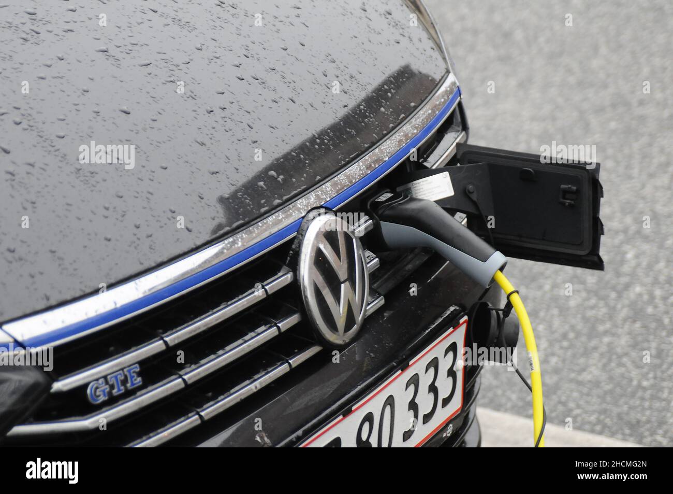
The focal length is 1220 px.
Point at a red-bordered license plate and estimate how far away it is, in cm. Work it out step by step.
Position in the image: (406, 401)
Edges: (303, 446), (463, 354)
Size in pixels = sqrt((463 - 303)^2 + (446 - 354)^2) = 185 px
Physical size ≈ 25.8 cm
Depth = focal length * physical size / size in pixels = 1220 * 25.8 / 185 = 170.1 cm
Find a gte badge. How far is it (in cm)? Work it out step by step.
Position in the image: (114, 384)
Edges: (87, 397), (139, 370)
Size in pixels = sqrt((139 - 87)^2 + (397 - 370)^2) = 59 px
Physical size ≈ 6.9 cm
Depth = focal length * physical size / size in pixels = 1220 * 6.9 / 59 = 142.7 cm
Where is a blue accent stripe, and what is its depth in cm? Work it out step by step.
Position in the image: (244, 253)
Edges: (26, 344), (459, 95)
Size in pixels = sqrt((459 - 26)^2 + (344 - 95)^2) = 499 px
Physical size ≈ 61.6 cm
Depth = focal length * physical size / size in pixels = 1220 * 61.6 / 499 = 150.6 cm
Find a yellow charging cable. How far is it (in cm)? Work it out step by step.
Position in the image: (531, 354)
Edges: (500, 271), (543, 446)
Size in pixels = sqrt((543 - 500)^2 + (446 - 271)^2) = 180 px
Physical size ≈ 25.7 cm
Depth = focal length * physical size / size in pixels = 1220 * 25.7 / 180 = 174.2 cm
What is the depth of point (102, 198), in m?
1.470
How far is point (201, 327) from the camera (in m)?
1.490
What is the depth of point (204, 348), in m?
1.527
